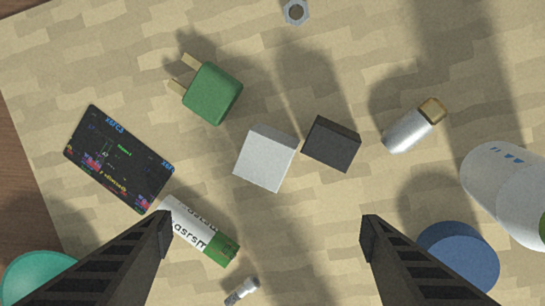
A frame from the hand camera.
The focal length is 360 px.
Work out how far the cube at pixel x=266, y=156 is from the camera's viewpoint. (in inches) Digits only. 9.4
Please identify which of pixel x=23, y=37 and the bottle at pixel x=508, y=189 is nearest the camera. bottle at pixel x=508, y=189
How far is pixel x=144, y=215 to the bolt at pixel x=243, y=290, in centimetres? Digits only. 10.3
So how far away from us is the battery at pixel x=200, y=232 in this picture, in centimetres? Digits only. 27.7
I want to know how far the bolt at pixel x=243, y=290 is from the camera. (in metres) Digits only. 0.292
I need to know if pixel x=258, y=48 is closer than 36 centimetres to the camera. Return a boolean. true
